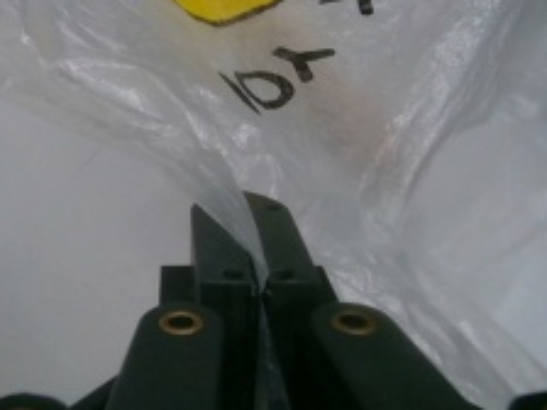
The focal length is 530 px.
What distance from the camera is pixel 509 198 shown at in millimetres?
302

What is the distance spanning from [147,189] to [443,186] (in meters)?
0.15

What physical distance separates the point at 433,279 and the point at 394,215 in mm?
34

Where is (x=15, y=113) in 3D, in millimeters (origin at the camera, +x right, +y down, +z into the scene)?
(-122, -44, 234)

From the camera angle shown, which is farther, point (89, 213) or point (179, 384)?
point (89, 213)

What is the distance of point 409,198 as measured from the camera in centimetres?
27.6

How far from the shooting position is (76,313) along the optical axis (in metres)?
0.19

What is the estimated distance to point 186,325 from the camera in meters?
0.07

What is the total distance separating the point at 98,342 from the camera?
0.19 meters

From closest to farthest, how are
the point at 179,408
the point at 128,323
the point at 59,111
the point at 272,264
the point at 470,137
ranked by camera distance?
the point at 179,408, the point at 272,264, the point at 128,323, the point at 59,111, the point at 470,137

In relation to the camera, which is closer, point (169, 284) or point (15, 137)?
point (169, 284)

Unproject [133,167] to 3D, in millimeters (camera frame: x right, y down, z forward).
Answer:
(-65, -18, 239)

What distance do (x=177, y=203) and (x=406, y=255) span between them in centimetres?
10.8

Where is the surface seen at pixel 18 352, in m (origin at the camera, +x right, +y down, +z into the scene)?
(-0.091, 0.053, 0.176)

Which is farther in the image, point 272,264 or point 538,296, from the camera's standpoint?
point 538,296

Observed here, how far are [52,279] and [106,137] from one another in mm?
77

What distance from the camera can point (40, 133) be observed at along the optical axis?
0.23 meters

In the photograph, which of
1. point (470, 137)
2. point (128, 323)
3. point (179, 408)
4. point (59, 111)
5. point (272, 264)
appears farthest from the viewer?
point (470, 137)

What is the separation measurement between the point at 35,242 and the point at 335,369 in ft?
0.56

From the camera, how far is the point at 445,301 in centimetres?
25.0

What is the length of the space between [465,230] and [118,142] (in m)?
0.17

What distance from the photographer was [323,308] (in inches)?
3.09

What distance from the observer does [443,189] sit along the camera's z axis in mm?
288
